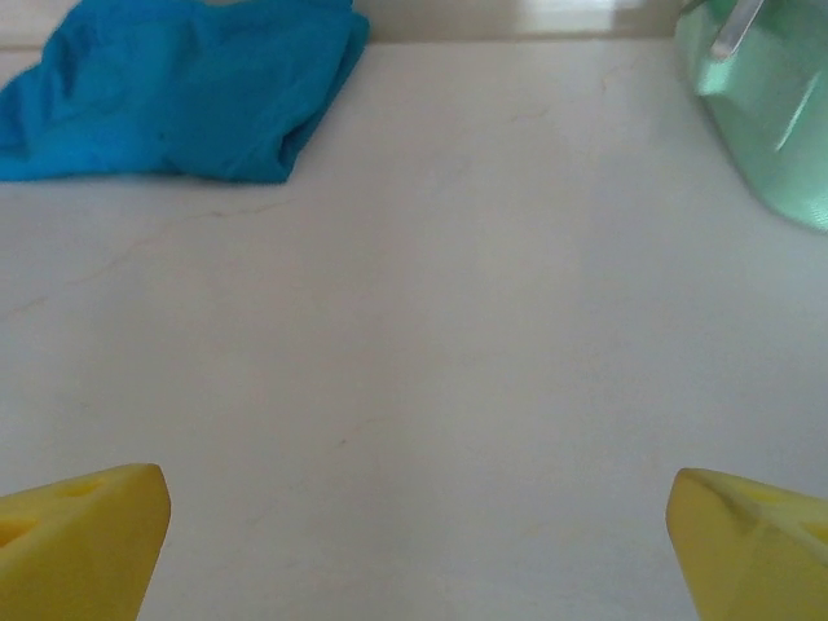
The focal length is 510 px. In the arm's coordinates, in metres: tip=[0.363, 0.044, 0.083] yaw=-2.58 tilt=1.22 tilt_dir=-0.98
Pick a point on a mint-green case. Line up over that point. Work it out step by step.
Mint-green case: at (763, 117)
Going straight down, the gripper lands at: (438, 592)
Gap right in the image ≈ 0.155 m
Gap up in the image ≈ 0.181 m
Image right, in the arm's axes = (cos(yaw), sin(yaw)) = (cos(-2.58), sin(-2.58)) = (-0.846, -0.533)
Image up, in the arm's axes = (-sin(yaw), cos(yaw)) = (0.533, -0.846)
Move = gap right * image right + gap up * image up = 0.155 * (-0.846, -0.533) + 0.181 * (0.533, -0.846) = (-0.035, -0.236) m
New position = tip + move = (0.363, 0.044) + (-0.035, -0.236) = (0.328, -0.192) m
Length of the move = sqrt((-0.035)^2 + (-0.236)^2) = 0.239 m
Lined up before the move (within 0.02 m)? 0.239 >= 0.02, so no
